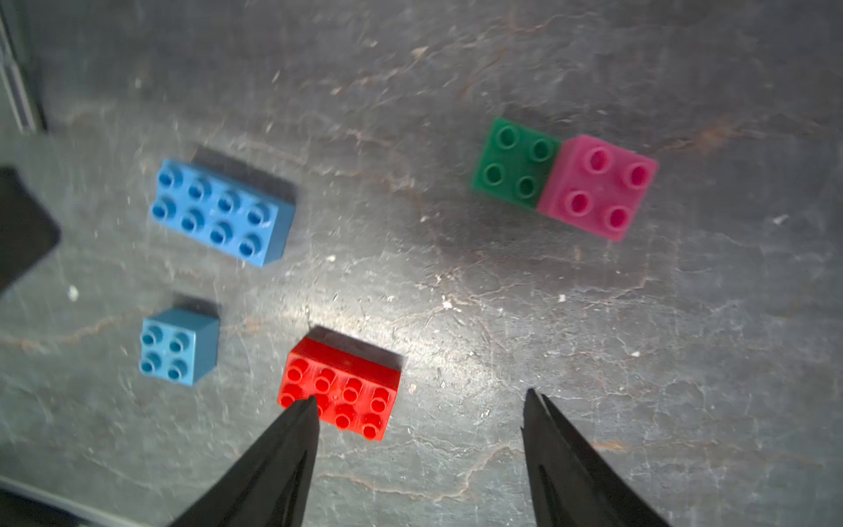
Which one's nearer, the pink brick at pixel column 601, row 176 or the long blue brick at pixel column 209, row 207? pink brick
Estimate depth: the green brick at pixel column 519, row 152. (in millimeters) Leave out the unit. 137
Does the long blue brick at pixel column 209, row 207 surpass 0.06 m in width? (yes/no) no
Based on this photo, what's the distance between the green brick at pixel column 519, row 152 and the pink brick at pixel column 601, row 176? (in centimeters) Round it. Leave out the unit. 4
